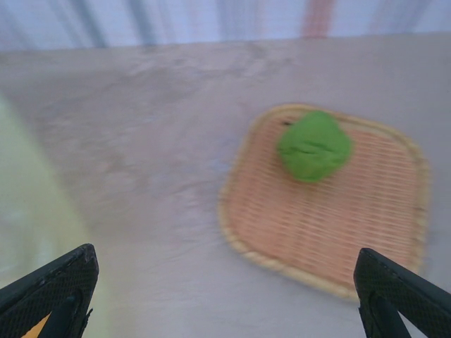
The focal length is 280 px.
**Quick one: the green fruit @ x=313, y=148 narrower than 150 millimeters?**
Yep.

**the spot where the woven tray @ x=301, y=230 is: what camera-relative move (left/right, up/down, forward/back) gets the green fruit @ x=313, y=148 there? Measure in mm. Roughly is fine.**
left by 7 / down by 83 / forward by 18

